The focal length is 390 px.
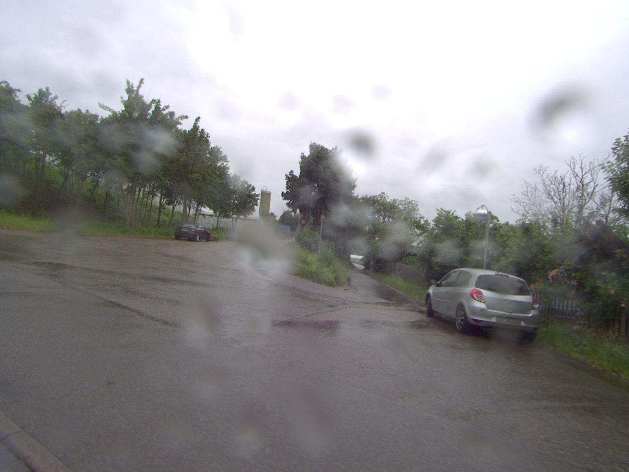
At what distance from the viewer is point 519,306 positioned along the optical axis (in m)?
8.26

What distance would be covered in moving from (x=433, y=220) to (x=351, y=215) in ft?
128

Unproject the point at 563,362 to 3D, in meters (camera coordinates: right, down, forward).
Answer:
(4.98, 2.43, 7.57)

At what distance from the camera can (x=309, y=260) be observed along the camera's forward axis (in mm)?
19740

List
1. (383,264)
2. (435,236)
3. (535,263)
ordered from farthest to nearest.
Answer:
(383,264) > (435,236) > (535,263)

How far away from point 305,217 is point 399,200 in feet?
91.9

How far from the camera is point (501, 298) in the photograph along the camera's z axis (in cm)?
828

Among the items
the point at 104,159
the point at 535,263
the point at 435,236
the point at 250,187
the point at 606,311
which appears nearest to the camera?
the point at 606,311

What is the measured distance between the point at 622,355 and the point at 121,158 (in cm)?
2785

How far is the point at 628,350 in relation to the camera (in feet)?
23.0

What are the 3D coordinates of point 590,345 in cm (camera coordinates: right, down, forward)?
(561, 215, 769)

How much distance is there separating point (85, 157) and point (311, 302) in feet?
71.2

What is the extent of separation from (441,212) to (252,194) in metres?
44.5

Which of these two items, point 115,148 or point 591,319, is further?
point 115,148

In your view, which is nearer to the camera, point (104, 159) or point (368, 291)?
point (368, 291)

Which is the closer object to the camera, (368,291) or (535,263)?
(535,263)

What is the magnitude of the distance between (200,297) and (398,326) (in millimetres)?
4414

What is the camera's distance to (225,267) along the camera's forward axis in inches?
624

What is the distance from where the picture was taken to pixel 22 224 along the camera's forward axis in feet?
72.1

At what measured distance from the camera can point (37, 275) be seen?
8.50 metres

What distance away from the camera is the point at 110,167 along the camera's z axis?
80.6 ft

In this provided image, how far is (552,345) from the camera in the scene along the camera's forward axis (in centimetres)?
828

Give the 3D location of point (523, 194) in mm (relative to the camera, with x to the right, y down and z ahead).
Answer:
(14070, -2690, 25899)
